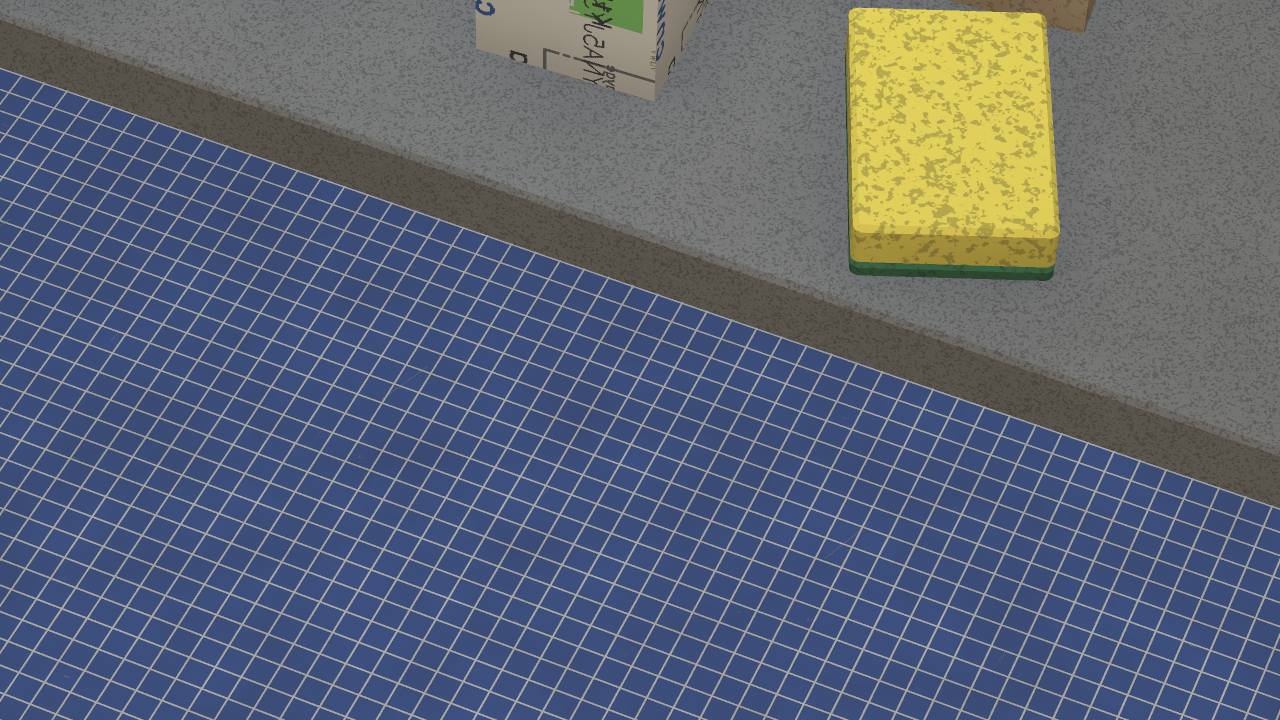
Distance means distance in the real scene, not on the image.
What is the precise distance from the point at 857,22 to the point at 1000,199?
97 millimetres

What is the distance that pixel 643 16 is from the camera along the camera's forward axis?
1.41m

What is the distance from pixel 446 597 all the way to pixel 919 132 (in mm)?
1044

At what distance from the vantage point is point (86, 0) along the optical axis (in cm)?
146.5

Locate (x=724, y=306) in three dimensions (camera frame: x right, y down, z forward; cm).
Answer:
(3.0, -1.9, 140.5)

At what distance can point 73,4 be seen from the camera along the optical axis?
1463 mm

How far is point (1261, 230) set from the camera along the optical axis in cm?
140.4

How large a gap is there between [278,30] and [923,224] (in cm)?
25.8

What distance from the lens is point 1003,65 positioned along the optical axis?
55.84 inches

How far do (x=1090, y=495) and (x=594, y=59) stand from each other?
3.550ft

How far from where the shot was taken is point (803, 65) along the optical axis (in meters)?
1.45

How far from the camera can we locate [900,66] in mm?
1417

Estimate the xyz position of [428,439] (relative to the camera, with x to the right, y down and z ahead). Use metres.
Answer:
(-0.132, 0.049, 2.472)

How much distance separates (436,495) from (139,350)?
223 mm

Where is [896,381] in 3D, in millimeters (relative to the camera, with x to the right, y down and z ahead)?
(162, 14, 2512)

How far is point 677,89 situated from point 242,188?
47.09 inches

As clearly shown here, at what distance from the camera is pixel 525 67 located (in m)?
1.45

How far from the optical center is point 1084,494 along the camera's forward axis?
2.46 meters
